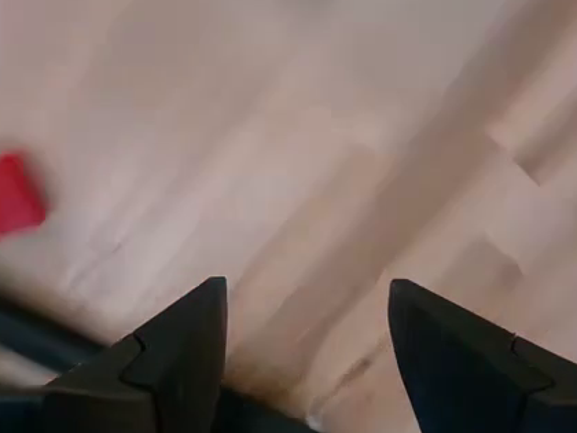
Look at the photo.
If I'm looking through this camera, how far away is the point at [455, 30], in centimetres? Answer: 22.0 centimetres.
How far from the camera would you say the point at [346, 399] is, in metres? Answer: 0.286 metres.
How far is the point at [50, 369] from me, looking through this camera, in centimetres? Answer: 22.1 centimetres.
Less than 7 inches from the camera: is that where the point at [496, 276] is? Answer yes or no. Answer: No.
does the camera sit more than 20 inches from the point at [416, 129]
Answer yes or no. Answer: No.
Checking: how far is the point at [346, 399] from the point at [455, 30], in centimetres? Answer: 22.2 centimetres.
